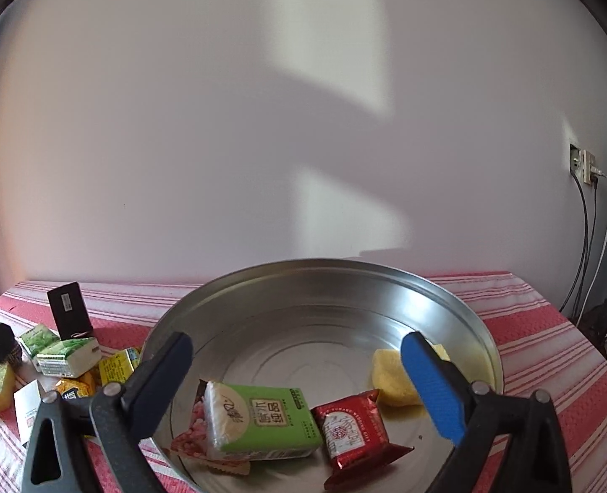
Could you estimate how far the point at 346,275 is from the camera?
296 mm

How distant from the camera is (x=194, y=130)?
12.19 inches

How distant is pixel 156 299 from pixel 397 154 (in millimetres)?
406

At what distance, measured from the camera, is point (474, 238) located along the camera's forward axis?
0.374m

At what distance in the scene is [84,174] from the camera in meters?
0.315

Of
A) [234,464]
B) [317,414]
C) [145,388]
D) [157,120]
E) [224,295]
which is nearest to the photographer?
[145,388]

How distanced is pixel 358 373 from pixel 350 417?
0.075 meters

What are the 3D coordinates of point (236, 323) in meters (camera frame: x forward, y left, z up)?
(0.265, 0.073, -0.083)

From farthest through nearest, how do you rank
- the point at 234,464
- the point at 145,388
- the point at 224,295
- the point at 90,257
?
the point at 90,257 > the point at 224,295 > the point at 234,464 > the point at 145,388

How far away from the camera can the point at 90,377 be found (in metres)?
0.155

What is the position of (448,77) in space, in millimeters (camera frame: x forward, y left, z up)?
(281, -220, 259)

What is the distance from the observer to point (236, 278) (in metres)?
0.265

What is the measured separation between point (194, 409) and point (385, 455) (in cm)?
12.9

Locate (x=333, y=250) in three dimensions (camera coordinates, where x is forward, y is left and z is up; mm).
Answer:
(376, -43, -5)

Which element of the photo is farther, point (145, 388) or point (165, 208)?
point (165, 208)

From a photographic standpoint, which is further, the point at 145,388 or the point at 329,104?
the point at 329,104

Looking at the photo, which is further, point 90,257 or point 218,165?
point 90,257

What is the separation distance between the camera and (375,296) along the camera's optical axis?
28.3cm

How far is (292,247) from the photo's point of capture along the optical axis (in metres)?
0.373

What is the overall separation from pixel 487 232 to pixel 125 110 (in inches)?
24.94

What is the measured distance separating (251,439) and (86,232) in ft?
1.530

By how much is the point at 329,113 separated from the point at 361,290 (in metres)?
0.230

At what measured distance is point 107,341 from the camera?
231 millimetres
